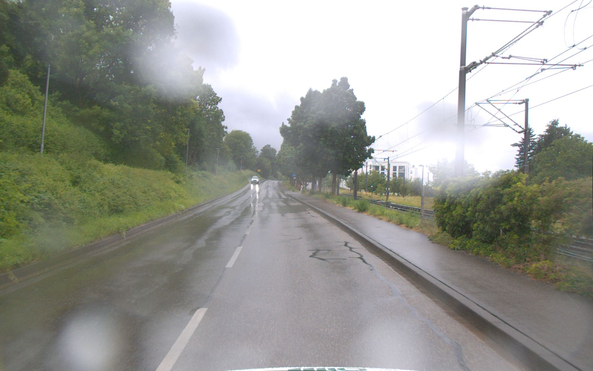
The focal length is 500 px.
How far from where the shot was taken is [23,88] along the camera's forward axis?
94.8 feet

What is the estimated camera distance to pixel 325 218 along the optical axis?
74.4 ft

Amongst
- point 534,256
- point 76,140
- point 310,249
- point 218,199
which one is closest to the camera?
point 534,256

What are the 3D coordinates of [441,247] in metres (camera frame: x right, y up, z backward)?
(3.14, -1.39, -11.18)

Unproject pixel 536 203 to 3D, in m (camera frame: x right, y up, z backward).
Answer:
(4.09, -0.35, -8.67)

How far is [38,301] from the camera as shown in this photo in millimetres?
8853

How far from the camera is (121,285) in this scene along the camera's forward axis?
24.8 feet

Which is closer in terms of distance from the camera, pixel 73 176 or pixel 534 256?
pixel 534 256

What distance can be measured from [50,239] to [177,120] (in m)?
34.9

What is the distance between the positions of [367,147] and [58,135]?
25006mm

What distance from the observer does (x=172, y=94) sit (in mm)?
41198

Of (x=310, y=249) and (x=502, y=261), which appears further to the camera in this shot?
(x=310, y=249)

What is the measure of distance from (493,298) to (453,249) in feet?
15.7

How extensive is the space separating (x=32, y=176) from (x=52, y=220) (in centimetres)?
116

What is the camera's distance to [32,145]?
82.3ft

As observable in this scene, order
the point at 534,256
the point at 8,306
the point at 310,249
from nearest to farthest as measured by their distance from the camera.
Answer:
the point at 8,306 → the point at 534,256 → the point at 310,249

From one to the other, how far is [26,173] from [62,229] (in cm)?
165

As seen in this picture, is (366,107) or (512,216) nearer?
(512,216)

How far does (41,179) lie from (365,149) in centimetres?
3418

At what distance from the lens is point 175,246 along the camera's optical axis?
12.1 meters

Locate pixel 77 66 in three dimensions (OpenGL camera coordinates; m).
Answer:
(-17.05, 8.41, -37.88)

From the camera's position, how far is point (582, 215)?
7051 mm

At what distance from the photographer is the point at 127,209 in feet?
56.0
